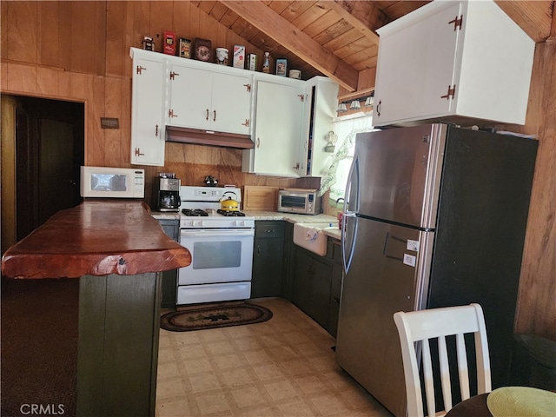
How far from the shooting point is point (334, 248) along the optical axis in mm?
2924

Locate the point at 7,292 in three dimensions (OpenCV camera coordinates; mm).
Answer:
(-2695, 835, 3590)

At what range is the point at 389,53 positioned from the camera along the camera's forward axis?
2350 mm

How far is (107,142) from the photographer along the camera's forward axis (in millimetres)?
3529

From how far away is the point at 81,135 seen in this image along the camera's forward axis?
192 inches

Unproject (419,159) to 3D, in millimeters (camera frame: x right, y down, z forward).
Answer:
(720, -250, 1839)

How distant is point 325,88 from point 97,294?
10.2 feet

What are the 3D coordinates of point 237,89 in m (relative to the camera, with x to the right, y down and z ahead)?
(-0.41, -1.21, 3.65)

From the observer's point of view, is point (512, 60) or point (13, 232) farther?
point (13, 232)

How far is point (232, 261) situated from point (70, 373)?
1.58m

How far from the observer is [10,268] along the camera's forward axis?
1.00 metres

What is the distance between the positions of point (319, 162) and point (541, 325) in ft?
7.70

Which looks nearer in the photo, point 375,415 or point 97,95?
point 375,415

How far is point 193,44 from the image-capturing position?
145 inches

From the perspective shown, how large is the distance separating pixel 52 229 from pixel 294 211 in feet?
8.89

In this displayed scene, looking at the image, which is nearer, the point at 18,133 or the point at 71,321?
the point at 71,321

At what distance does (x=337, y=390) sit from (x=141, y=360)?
1.37 metres

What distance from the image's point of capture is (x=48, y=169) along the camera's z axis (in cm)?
483

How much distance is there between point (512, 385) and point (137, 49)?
12.6 feet

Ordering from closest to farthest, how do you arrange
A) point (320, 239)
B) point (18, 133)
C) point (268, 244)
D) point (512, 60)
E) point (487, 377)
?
point (487, 377)
point (512, 60)
point (320, 239)
point (268, 244)
point (18, 133)

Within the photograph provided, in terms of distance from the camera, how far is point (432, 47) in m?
2.01

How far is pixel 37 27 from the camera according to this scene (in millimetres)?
3271

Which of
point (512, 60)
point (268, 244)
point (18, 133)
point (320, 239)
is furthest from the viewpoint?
point (18, 133)
